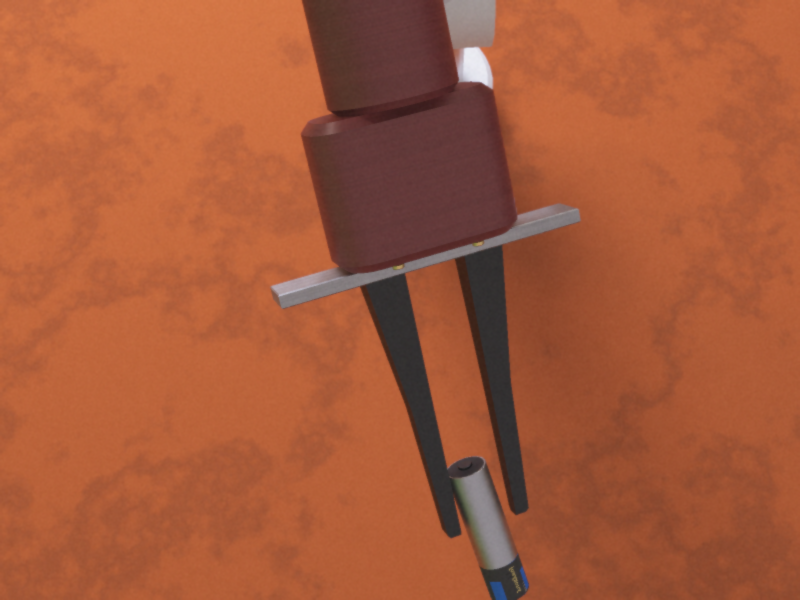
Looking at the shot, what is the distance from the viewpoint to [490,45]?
74.9cm

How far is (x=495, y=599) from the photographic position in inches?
19.18

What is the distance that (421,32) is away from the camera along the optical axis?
0.40 metres

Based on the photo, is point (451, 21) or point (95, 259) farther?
point (95, 259)

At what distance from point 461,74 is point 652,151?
163mm

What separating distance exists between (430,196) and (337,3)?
80 millimetres

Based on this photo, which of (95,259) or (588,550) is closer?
(588,550)

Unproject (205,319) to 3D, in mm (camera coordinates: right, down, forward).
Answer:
(-143, 14, 807)

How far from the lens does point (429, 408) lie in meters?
0.46

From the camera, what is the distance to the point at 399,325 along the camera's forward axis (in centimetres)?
44.5

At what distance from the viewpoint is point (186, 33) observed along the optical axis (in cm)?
91.1

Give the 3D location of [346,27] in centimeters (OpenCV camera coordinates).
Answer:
(-1.9, -9.9, 40.0)

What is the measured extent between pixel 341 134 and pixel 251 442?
0.40 meters

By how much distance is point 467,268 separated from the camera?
17.62 inches

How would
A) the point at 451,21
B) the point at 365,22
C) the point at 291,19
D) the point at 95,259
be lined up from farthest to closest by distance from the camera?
1. the point at 291,19
2. the point at 95,259
3. the point at 451,21
4. the point at 365,22

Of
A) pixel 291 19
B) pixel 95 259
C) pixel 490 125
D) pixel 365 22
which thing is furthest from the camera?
pixel 291 19

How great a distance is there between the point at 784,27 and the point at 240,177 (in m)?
0.46

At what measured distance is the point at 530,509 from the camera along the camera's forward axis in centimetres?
74.7

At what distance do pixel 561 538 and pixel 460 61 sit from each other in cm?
34.7

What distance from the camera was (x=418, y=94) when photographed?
40.7 cm

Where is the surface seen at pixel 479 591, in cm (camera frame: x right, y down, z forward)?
(5.2, 19.2, 72.6)

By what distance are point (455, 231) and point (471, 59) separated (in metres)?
0.46
